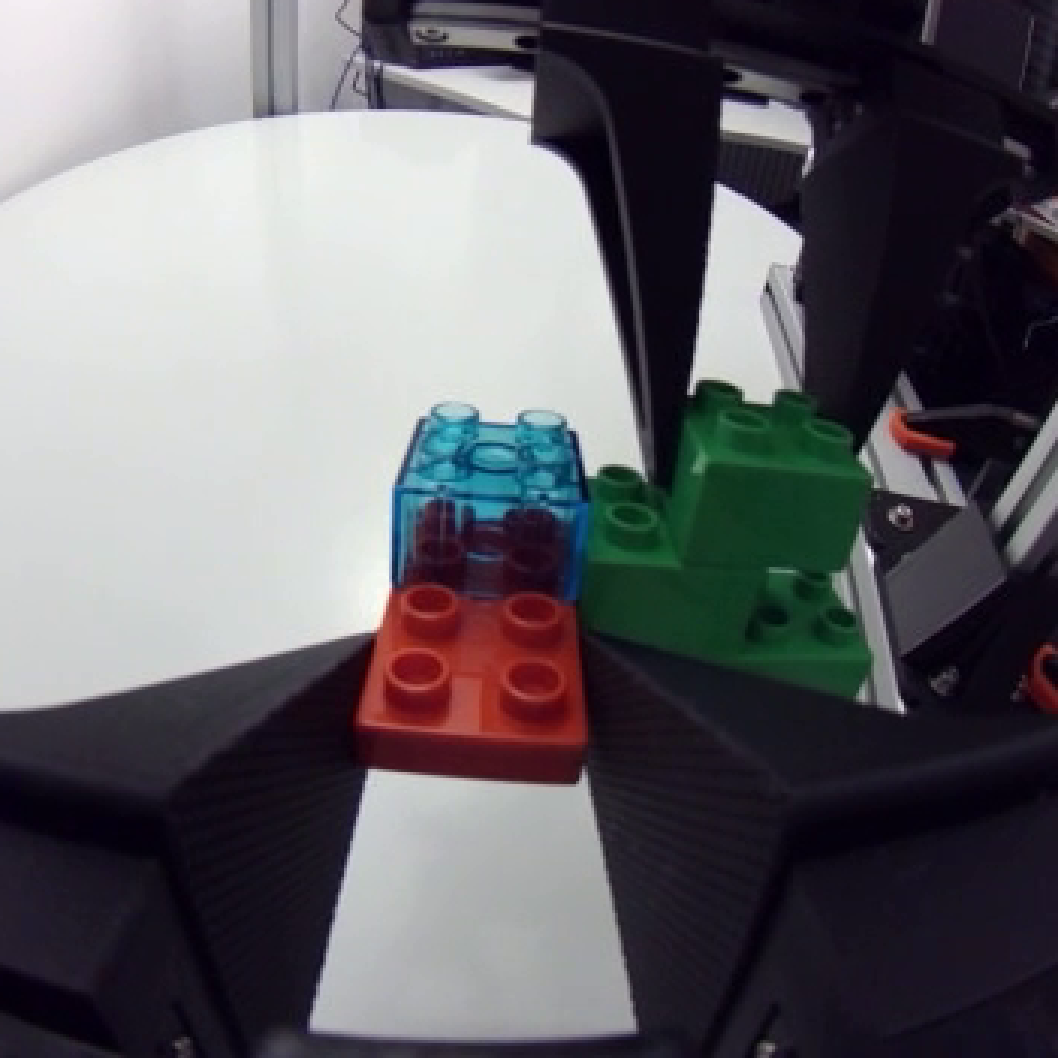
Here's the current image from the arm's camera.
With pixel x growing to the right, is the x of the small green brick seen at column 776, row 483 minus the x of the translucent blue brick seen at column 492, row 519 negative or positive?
positive
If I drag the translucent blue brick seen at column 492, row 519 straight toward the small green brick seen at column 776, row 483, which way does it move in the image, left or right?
right
